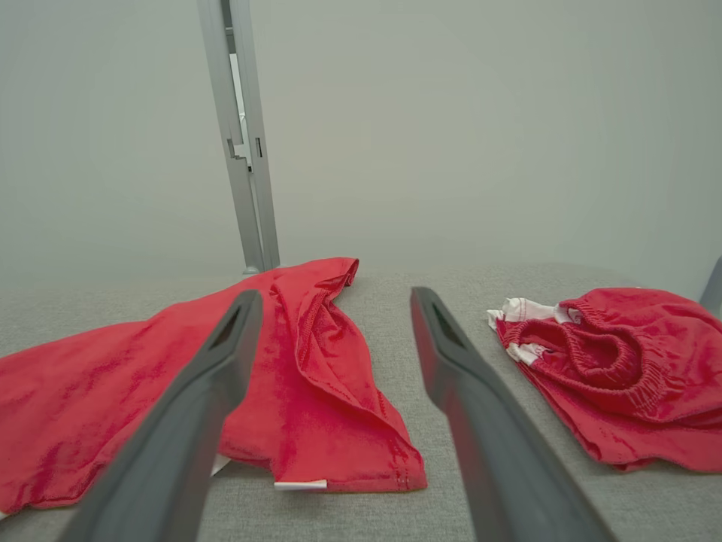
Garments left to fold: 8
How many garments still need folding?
8 garments
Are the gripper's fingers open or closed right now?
The gripper is open, with a clear gap between its fingers.
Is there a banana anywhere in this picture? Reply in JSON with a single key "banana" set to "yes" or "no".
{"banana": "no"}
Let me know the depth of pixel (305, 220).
Pixel (305, 220) sits about 73.9 cm away.
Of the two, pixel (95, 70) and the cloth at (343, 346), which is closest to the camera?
It's the cloth at (343, 346).
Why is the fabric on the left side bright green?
It's red, not green.
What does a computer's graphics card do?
It processes and renders the images that are shown on the screen.
